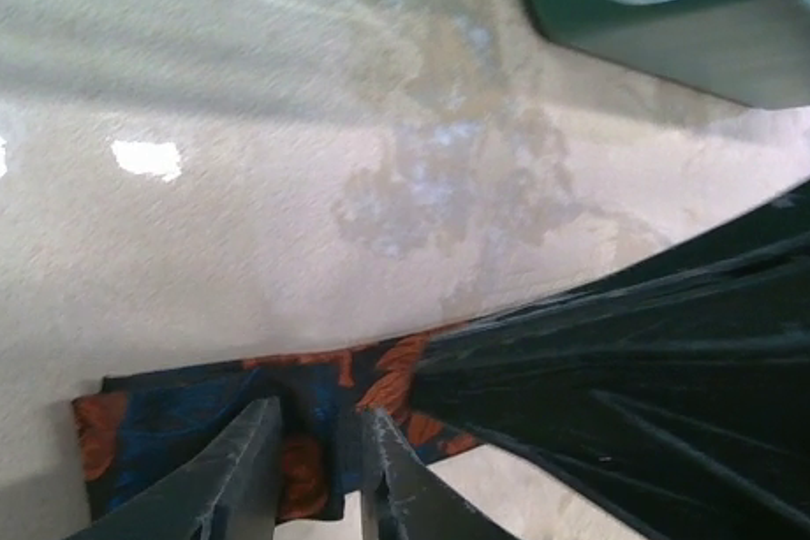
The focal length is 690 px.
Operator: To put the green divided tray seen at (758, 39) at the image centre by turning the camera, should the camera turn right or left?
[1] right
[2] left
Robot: [1] right
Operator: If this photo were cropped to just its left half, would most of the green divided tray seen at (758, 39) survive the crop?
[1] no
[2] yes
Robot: [1] no
